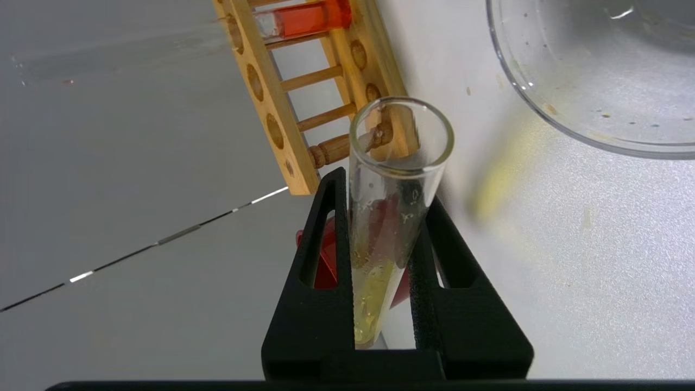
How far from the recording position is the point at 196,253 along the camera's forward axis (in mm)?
389

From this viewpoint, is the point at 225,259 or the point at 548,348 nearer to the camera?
the point at 548,348

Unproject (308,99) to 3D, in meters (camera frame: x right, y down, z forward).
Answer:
(-0.037, -0.098, 0.370)

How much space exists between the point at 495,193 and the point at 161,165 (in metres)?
0.333

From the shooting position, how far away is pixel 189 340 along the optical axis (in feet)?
1.272

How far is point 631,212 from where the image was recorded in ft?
0.450

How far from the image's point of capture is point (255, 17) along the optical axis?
0.640ft

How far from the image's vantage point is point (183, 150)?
381 millimetres

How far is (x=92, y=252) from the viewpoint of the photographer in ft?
1.156

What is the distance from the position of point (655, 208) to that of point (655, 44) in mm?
59

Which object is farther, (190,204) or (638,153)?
(190,204)

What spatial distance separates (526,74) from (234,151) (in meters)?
0.342

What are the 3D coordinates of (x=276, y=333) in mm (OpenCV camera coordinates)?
(-14, 29, 72)

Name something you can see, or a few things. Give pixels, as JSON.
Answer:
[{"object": "tube", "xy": [391, 217]}]

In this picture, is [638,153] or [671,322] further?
[671,322]

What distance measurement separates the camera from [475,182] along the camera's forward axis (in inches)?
8.07

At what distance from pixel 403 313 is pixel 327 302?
0.329 meters

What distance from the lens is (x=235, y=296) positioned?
15.97 inches
